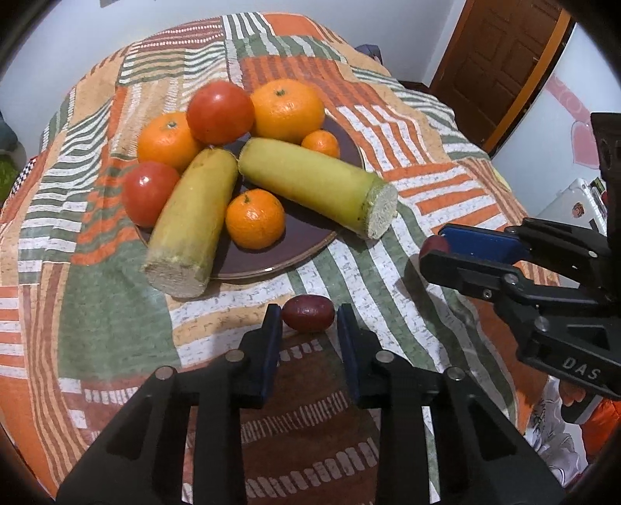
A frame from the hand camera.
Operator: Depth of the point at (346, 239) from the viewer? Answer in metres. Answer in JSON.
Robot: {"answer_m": 0.155}
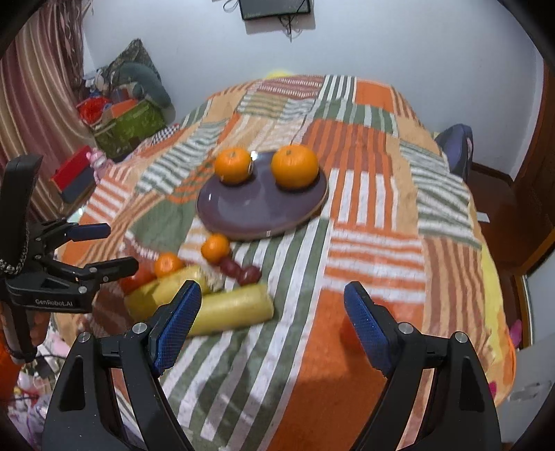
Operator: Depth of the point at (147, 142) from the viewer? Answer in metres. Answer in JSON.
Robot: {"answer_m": 0.926}
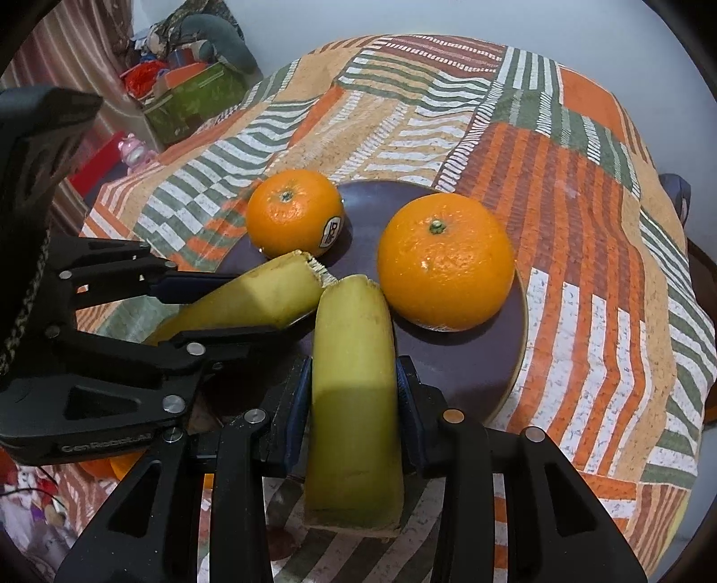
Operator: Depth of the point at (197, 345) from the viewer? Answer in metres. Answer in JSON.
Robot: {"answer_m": 0.094}
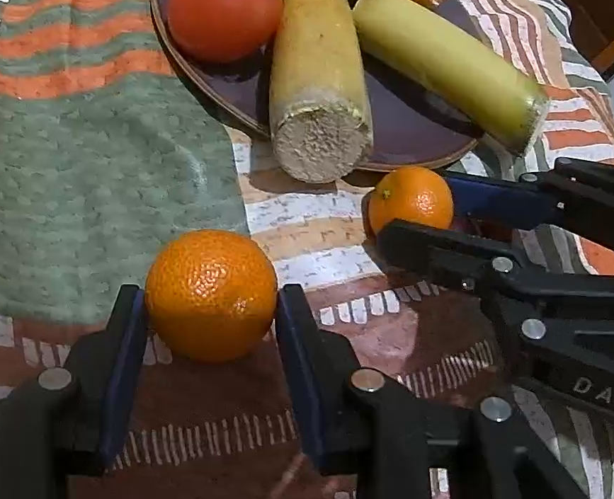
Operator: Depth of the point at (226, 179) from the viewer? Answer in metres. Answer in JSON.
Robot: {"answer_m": 0.161}
